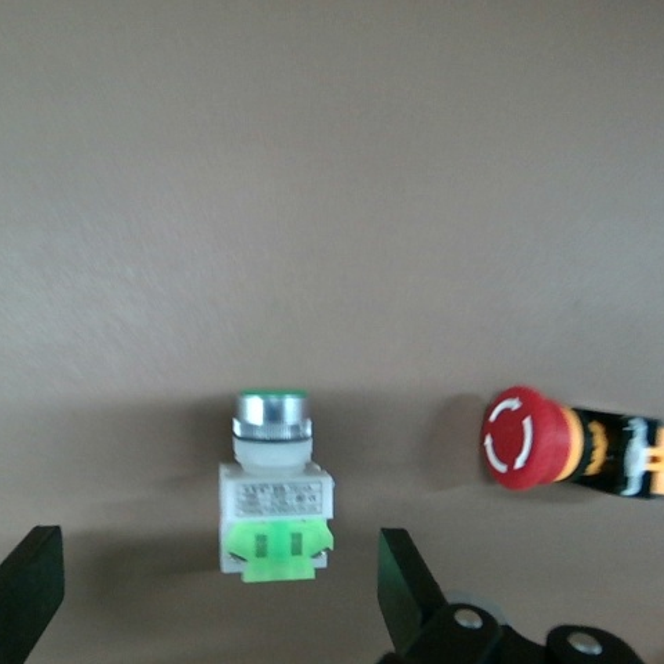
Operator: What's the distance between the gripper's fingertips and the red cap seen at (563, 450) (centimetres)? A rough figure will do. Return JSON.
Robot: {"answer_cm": 12}
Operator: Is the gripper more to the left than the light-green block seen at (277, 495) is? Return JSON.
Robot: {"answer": true}
